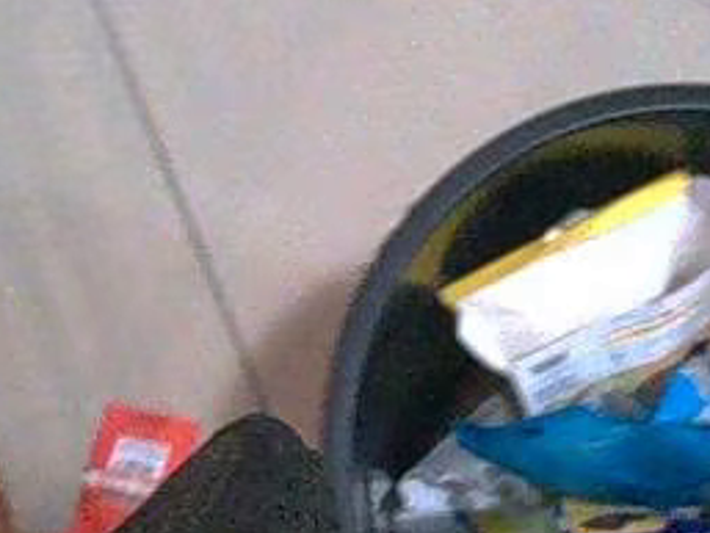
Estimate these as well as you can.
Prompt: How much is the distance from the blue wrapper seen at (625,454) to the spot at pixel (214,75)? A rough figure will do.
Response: Roughly 14 in.

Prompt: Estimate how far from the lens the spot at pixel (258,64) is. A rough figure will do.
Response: 27 in.

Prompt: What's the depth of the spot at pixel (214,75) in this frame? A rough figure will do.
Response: I'd say 27 in.

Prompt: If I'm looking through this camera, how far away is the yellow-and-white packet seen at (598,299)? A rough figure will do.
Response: Roughly 16 in from the viewpoint.

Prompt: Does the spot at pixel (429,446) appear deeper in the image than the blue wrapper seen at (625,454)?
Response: yes

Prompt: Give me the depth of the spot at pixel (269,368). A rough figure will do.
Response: The depth is 25 in.

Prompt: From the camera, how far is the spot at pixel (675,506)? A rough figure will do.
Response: Somewhere near 18 in.

